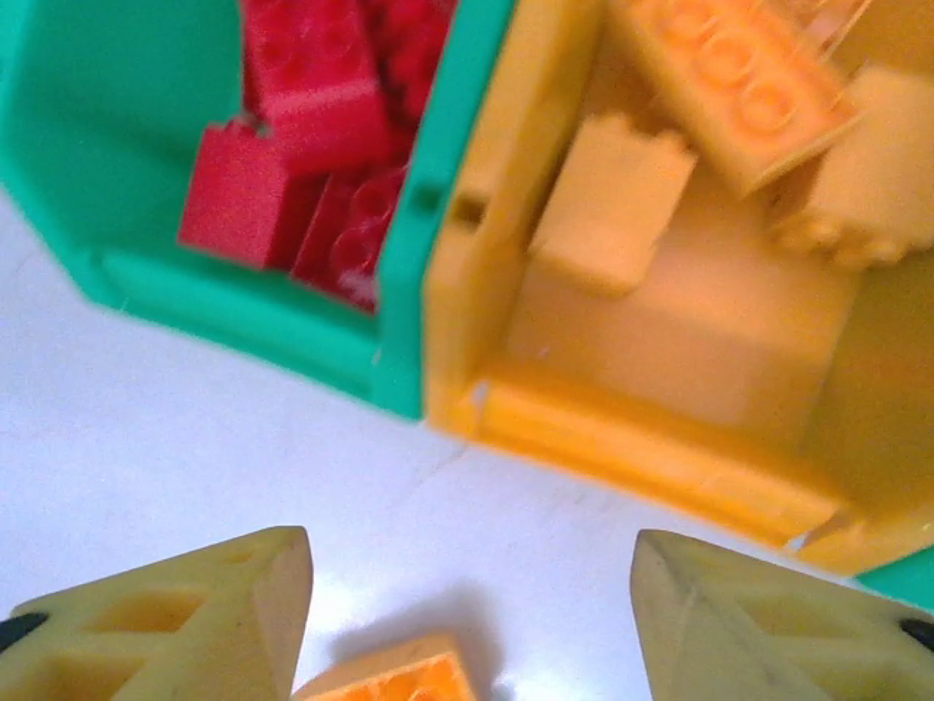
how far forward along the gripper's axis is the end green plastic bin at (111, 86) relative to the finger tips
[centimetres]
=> ~11 centimetres
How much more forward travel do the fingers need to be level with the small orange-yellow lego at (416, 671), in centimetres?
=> ~5 centimetres
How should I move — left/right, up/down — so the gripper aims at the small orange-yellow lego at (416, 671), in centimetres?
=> left 2 centimetres and down 10 centimetres
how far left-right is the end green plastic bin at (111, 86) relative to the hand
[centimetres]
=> left 10 centimetres
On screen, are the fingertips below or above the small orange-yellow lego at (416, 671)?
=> above
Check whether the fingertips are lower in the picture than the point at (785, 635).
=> no
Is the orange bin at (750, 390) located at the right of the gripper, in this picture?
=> yes
